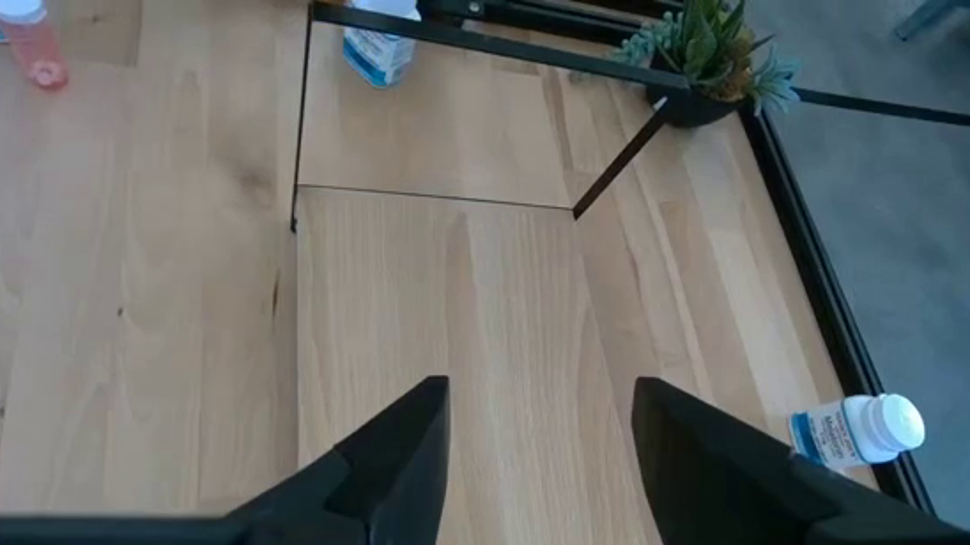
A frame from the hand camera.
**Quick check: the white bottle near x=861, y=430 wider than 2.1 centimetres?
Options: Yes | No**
Yes

